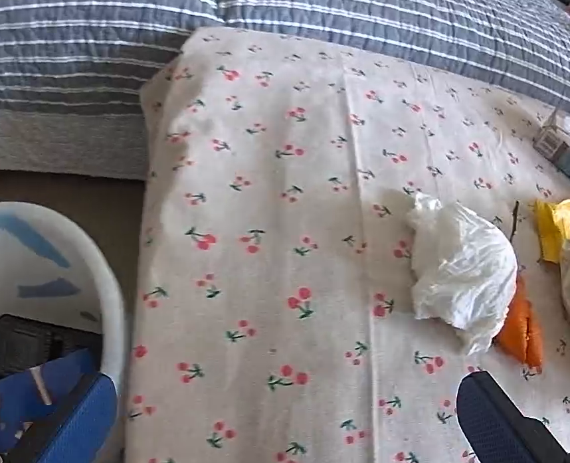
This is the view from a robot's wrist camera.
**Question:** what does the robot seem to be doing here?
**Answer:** clearing trash off the table

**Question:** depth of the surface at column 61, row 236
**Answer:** about 21.0 cm

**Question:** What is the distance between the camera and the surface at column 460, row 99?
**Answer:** about 34.8 cm

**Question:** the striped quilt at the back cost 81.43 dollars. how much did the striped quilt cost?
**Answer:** 81.43 dollars

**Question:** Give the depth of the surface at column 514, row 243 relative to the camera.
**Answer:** about 26.1 cm

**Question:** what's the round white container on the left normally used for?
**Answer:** holding trash

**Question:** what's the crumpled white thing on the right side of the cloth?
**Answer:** a crumpled tissue

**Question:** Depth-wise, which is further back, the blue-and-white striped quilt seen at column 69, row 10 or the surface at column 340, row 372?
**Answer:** the blue-and-white striped quilt seen at column 69, row 10

